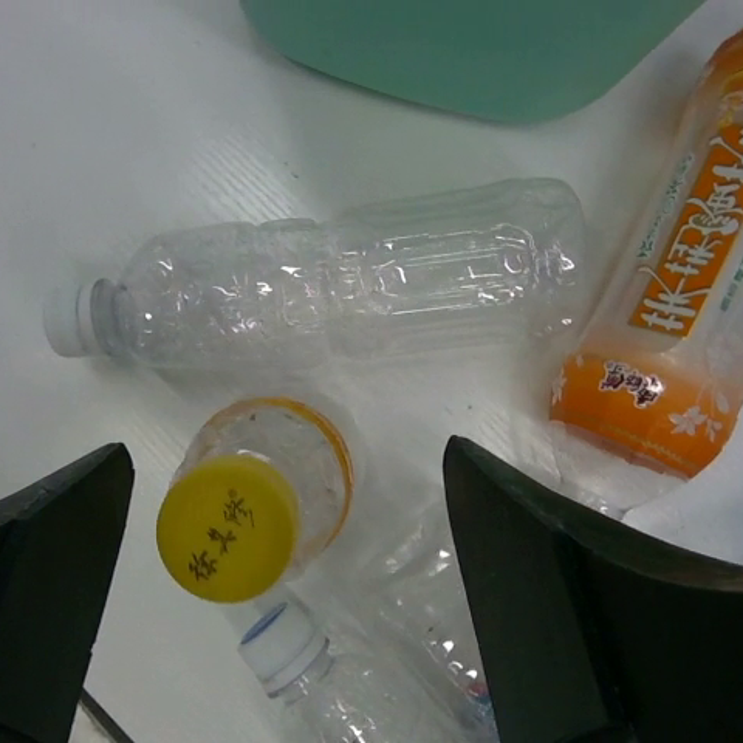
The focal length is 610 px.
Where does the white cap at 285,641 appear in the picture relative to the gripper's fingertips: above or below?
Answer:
below
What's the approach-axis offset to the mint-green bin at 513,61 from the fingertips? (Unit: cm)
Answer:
14.7 centimetres
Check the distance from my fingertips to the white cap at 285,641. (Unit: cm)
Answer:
12.5 centimetres
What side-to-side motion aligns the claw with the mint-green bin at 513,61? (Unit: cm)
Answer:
right 8.0 centimetres
